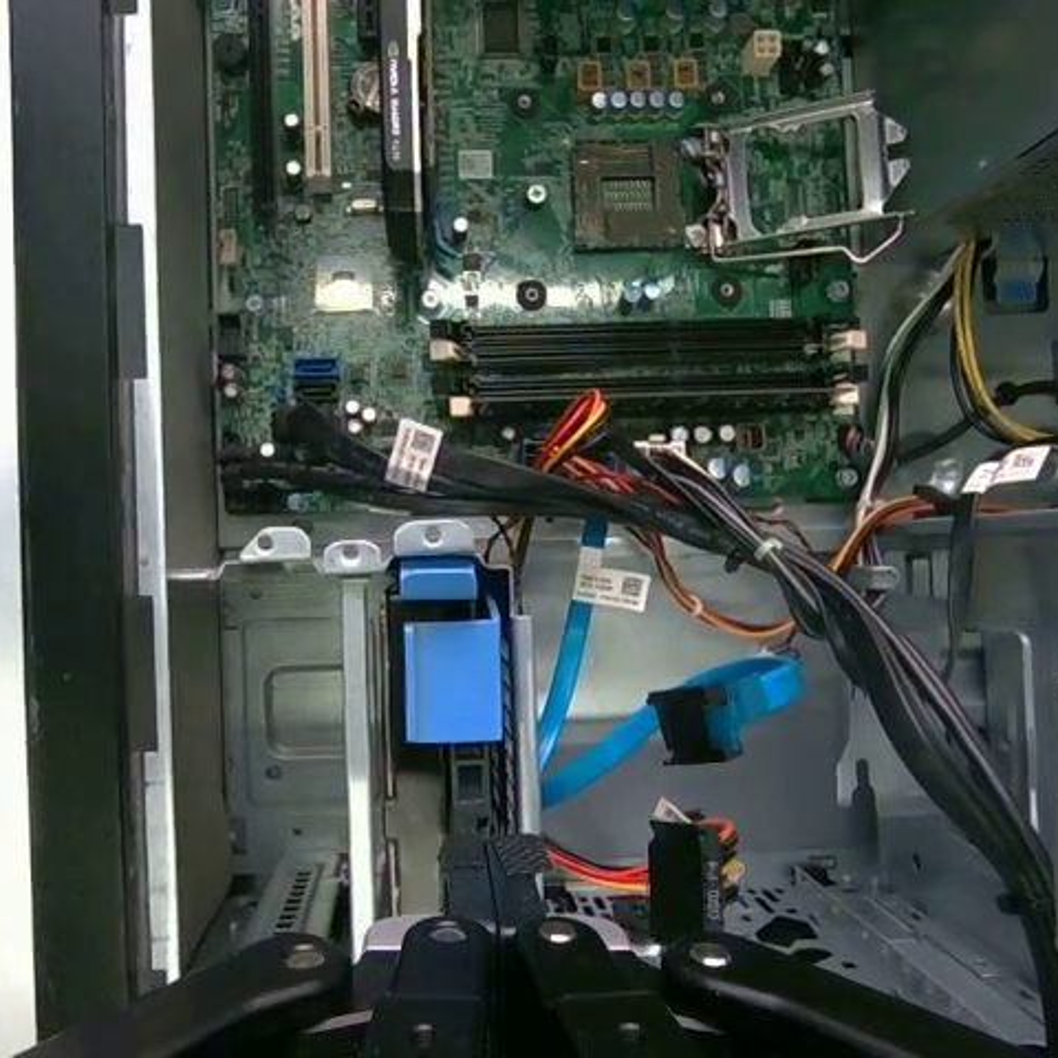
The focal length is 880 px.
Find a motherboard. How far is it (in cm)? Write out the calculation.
Position in the image: (492, 208)
Edge pixels: (217, 250), (821, 250)
Size in the image = 821 − 217 = 604 px
Actual size ≈ 22.4 cm
Depth = focal length × actual size / size in the image = 880 × 22.4 / 604 = 32.6 cm
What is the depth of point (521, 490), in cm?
26.1
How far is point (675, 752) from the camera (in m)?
0.165
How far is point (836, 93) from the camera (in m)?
0.334
